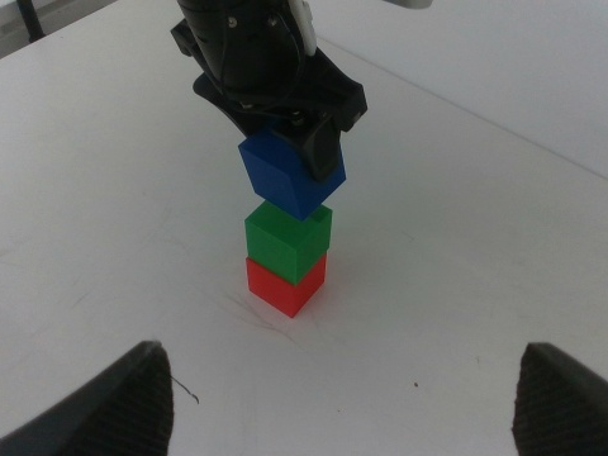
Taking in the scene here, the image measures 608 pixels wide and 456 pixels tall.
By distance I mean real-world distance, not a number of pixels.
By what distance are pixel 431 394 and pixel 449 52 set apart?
40.8 centimetres

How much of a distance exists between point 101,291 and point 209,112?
0.859ft

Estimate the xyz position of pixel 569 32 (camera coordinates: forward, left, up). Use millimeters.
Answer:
(573, -267, 197)

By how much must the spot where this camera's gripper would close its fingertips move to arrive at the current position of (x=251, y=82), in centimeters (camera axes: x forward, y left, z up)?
(19.8, 3.8, 11.1)

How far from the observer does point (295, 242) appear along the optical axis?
1.431ft

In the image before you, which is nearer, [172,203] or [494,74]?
[172,203]

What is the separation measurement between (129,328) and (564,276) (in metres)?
0.413

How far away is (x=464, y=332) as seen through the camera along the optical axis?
20.25 inches

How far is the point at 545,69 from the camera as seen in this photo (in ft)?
2.016

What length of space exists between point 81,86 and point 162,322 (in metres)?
0.353

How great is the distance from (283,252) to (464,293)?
7.70 inches

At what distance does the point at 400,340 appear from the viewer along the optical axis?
0.507m

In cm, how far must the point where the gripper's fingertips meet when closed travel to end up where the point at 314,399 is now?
37.0

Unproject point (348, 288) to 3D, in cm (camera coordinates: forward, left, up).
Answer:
(53.9, -4.2, -5.7)

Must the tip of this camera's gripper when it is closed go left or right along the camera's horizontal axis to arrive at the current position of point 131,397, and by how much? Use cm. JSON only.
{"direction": "left", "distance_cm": 3.7}

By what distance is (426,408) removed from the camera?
1.539 feet

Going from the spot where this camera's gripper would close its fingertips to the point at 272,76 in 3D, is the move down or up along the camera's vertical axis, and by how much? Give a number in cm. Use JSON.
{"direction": "up", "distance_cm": 11.4}

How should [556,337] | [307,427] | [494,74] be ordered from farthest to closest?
1. [494,74]
2. [556,337]
3. [307,427]

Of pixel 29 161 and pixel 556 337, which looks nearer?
pixel 556 337

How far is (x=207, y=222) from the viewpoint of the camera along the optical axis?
0.581 m

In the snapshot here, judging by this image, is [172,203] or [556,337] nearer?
[556,337]

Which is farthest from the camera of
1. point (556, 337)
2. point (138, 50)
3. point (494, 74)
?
point (138, 50)

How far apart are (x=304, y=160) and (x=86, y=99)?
1.404 feet

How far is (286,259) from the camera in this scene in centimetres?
45.3

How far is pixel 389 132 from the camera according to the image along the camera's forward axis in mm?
680

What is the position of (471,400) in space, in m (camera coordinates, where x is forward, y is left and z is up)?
(0.474, -0.139, -0.143)

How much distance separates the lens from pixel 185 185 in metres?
0.611
